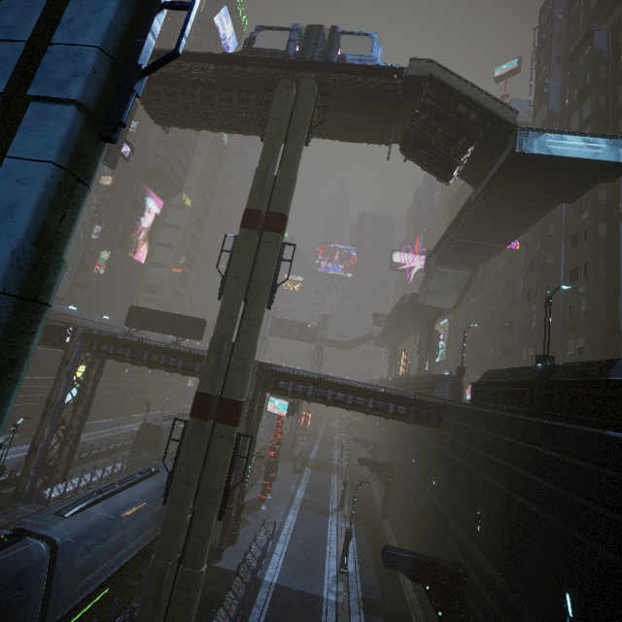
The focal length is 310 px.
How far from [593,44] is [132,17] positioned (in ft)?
133

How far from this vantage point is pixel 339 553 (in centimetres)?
2238

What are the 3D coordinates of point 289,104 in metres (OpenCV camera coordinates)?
(-1.19, -11.21, 16.88)

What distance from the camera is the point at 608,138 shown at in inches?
647

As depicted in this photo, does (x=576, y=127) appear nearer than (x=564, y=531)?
No

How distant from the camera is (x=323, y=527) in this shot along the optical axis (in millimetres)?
25906

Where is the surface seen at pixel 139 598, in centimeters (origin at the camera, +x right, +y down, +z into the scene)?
(-811, 1358, 1471)

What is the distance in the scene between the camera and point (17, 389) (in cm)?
397

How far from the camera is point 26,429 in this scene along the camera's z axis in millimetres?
34031

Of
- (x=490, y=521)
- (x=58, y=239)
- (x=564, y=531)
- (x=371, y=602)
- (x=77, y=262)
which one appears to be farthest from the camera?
(x=77, y=262)

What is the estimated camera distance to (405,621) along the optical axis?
17.0 meters

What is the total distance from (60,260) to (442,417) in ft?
68.0

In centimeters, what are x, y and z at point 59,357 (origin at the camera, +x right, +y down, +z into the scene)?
(-2931, 539, 3628)

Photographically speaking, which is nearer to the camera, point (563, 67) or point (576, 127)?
point (576, 127)

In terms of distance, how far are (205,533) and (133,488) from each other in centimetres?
738

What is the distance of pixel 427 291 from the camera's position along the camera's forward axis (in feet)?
124

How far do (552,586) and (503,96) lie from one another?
6588cm

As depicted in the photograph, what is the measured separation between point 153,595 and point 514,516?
1389cm

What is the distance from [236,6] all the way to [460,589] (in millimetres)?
102400

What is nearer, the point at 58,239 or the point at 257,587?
the point at 58,239

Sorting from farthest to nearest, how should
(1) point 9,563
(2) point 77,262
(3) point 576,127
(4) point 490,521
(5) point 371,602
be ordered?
(2) point 77,262 > (3) point 576,127 > (5) point 371,602 > (4) point 490,521 > (1) point 9,563

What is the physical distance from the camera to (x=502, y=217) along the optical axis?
77.0 ft

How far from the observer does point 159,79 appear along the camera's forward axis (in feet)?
69.3
